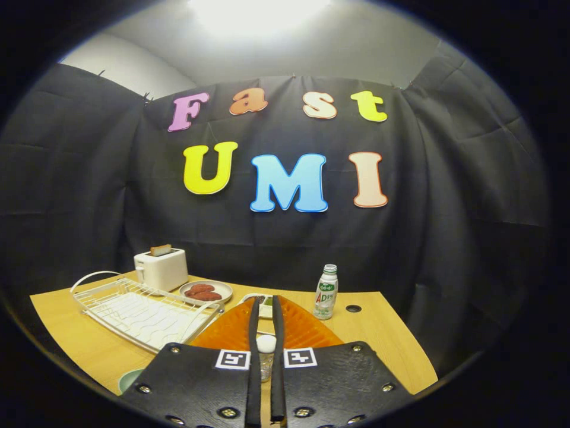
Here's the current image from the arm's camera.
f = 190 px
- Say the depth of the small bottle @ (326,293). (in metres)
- 0.482 metres
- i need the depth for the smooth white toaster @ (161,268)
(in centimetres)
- 55.7 centimetres
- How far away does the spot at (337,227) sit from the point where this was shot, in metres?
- 0.830 metres
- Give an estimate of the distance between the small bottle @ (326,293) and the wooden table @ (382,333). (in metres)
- 0.217 metres
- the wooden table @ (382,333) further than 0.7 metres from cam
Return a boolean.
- False
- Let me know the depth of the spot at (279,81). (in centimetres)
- 87.8 centimetres
